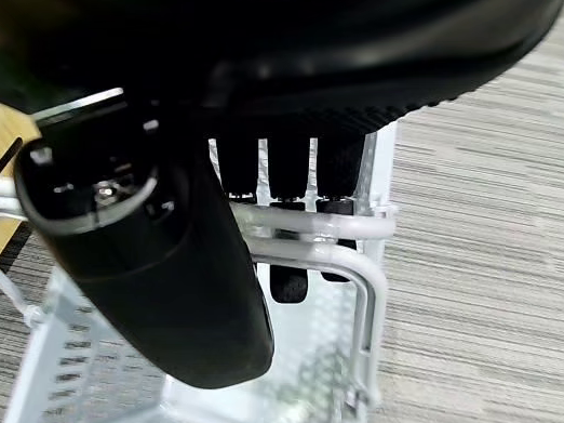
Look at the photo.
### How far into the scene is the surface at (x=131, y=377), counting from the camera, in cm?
33.9 cm

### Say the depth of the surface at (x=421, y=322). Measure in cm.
66.0 cm

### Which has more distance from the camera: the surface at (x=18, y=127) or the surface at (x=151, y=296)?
The surface at (x=18, y=127)

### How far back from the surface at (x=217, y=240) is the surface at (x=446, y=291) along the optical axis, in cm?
64.7 cm

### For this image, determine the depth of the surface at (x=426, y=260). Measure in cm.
75.1 cm

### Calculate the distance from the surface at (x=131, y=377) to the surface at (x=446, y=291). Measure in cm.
63.5 cm

